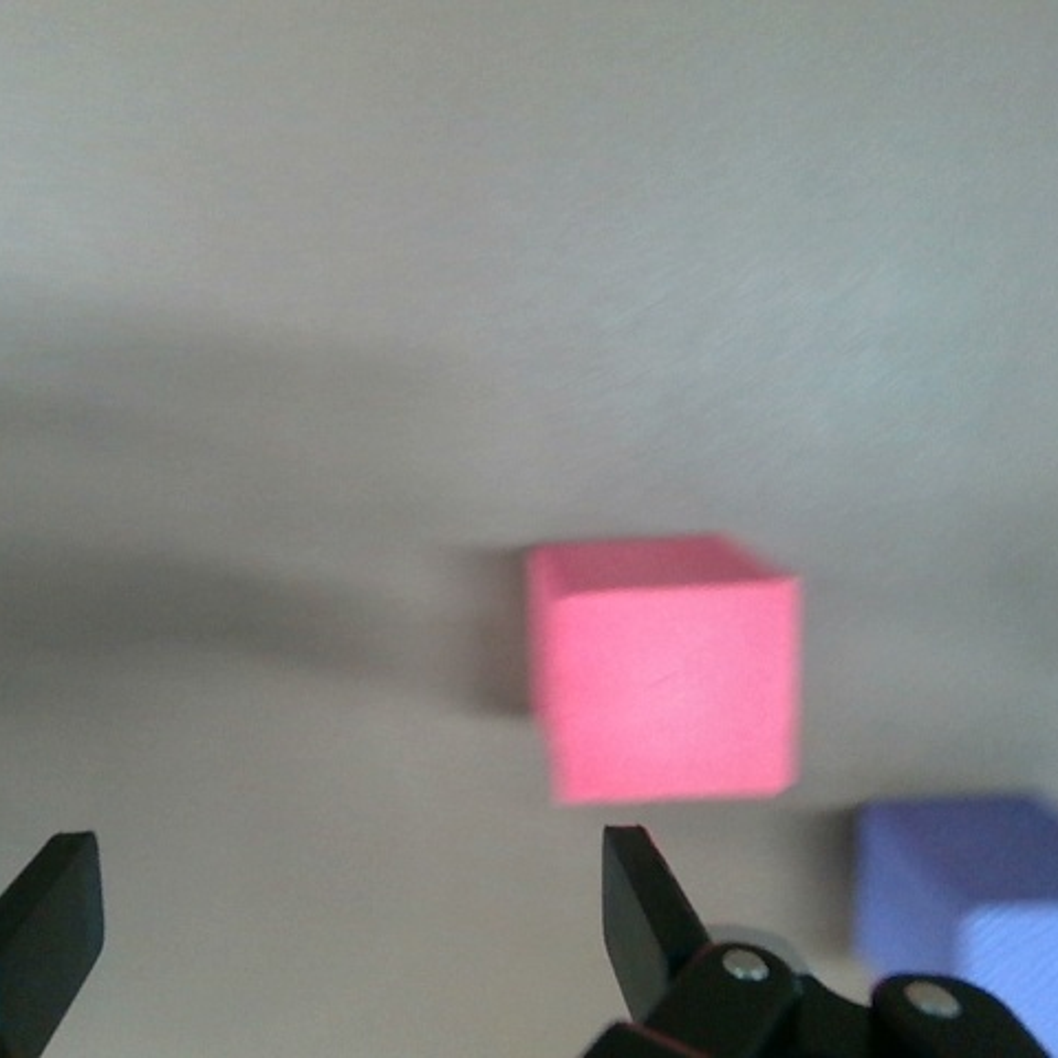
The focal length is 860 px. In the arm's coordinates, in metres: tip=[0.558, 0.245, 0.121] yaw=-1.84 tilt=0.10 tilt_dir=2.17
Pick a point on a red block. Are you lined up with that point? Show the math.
Red block: at (664, 664)
Going straight down, the gripper lands at: (397, 640)
Error right in the picture ~ 0.073 m
Error up in the picture ~ 0.012 m (measured in the arm's xy plane; from this camera angle, the point appears below the landing spot)
Picture right, in the arm's axes = (cos(yaw), sin(yaw)) = (cos(-1.84), sin(-1.84)) = (-0.266, -0.964)
Picture up, in the arm's axes = (-sin(yaw), cos(yaw)) = (0.964, -0.266)
Move = error right * picture right + error up * picture up = 0.073 * (-0.266, -0.964) + 0.012 * (0.964, -0.266) = (-0.008, -0.074) m
Goal = tip + move = (0.558, 0.245) + (-0.008, -0.074) = (0.550, 0.171) m
Distance to move = sqrt((-0.008)**2 + (-0.074)**2) = 0.074 m
Lined up (within 0.02 m)? 0.074 >= 0.02, so no
